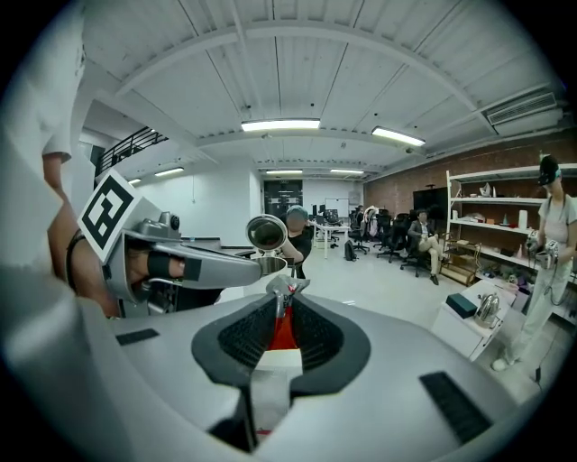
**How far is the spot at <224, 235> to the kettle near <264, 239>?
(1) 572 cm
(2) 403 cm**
(2)

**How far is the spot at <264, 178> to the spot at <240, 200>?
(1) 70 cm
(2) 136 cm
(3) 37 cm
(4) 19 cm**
(2)

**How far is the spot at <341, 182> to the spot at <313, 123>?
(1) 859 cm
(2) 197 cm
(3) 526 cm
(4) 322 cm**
(4)

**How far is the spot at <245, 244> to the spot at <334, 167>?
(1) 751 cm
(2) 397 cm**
(2)

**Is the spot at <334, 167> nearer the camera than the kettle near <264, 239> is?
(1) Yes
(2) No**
(2)

